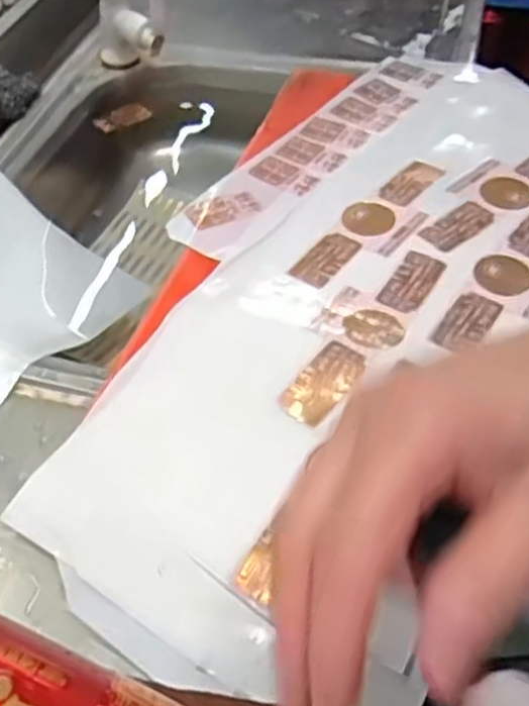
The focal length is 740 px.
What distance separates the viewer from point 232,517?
401 millimetres

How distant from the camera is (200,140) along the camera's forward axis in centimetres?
75.9

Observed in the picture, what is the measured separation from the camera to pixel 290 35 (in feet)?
2.663

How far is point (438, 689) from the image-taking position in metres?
0.190

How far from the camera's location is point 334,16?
2.795 ft

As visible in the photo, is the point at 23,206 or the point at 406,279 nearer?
the point at 406,279

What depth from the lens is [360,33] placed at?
79.7 centimetres

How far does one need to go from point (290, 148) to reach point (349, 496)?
1.575ft

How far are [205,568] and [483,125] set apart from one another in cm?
46.9

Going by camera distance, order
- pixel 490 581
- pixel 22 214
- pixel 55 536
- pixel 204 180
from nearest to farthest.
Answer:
pixel 490 581
pixel 55 536
pixel 22 214
pixel 204 180

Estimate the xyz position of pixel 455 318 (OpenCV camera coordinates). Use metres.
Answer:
(0.123, -0.023, 0.505)

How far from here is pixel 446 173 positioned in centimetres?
60.9

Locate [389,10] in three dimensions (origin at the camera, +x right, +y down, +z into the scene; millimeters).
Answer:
(136, -379, 828)

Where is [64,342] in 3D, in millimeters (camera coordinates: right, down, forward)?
(-146, -7, 528)

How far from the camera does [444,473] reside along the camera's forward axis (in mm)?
207

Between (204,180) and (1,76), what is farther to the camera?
(204,180)

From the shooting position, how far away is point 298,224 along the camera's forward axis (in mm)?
571

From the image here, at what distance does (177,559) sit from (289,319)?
175mm

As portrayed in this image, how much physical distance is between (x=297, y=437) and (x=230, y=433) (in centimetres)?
3.9

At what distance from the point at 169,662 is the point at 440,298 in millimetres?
291

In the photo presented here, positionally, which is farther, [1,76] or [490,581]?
[1,76]

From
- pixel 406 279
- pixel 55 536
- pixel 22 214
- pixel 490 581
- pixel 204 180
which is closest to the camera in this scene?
pixel 490 581

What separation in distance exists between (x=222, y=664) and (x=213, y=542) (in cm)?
5.8
